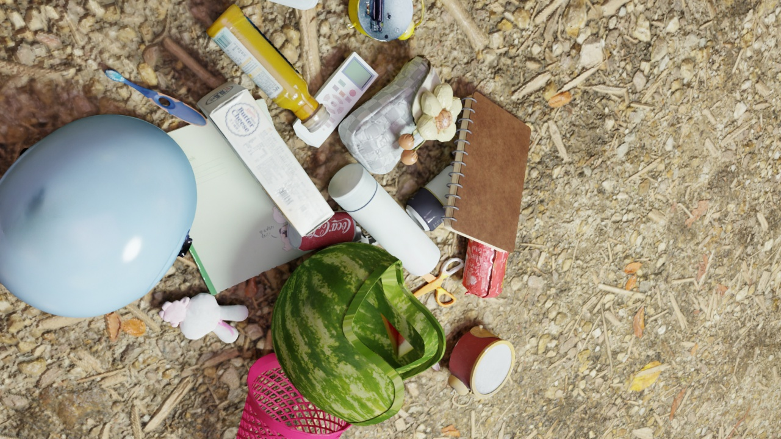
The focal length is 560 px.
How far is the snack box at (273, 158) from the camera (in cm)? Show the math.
Edge pixels: (215, 88), (322, 223)
Physical span ≈ 23.1 cm
Span in pixels = √((322 - 215)² + (223 - 88)²) = 172 px
Depth = focal length × physical span / span in pixels = 560 × 23.1 / 172 = 75.2 cm
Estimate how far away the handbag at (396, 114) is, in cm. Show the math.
Edge pixels: (353, 157), (439, 79)
Physical span ≈ 17.0 cm
Span in pixels = √((439 - 353)² + (157 - 79)²) = 116 px
Depth = focal length × physical span / span in pixels = 560 × 17.0 / 116 = 82.1 cm
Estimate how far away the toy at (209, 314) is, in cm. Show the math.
Edge pixels: (161, 306), (238, 332)
Physical span ≈ 12.2 cm
Span in pixels = √((238 - 161)² + (332 - 306)²) = 81 px
Depth = focal length × physical span / span in pixels = 560 × 12.2 / 81 = 84.3 cm
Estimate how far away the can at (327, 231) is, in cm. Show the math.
Edge pixels: (288, 239), (355, 224)
Physical span ≈ 10.5 cm
Span in pixels = √((355 - 288)² + (239 - 224)²) = 69 px
Depth = focal length × physical span / span in pixels = 560 × 10.5 / 69 = 85.2 cm
